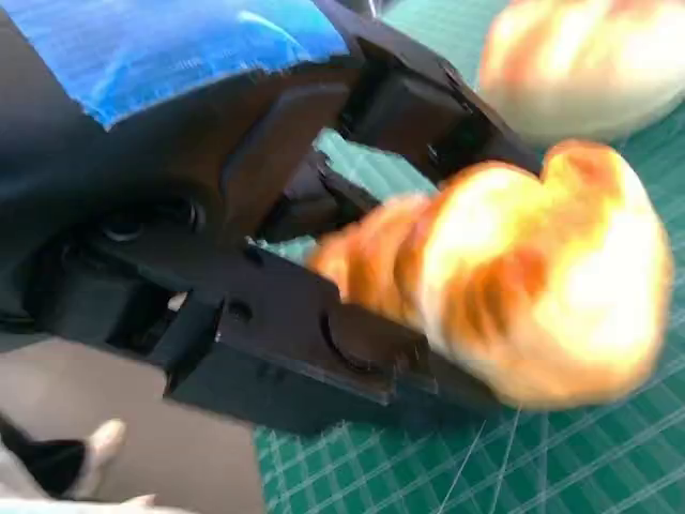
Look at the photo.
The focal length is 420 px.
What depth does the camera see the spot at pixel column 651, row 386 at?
110 mm
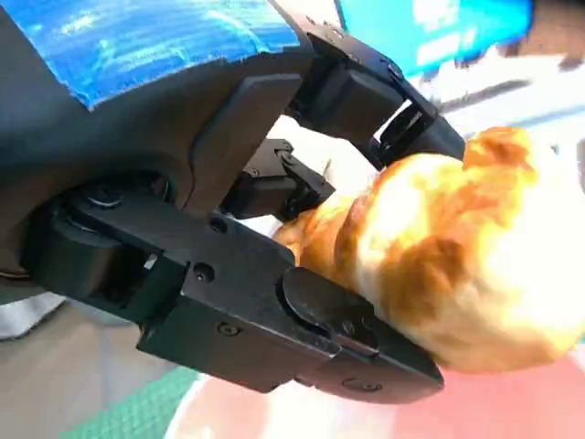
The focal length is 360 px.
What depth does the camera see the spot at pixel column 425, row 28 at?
957 mm
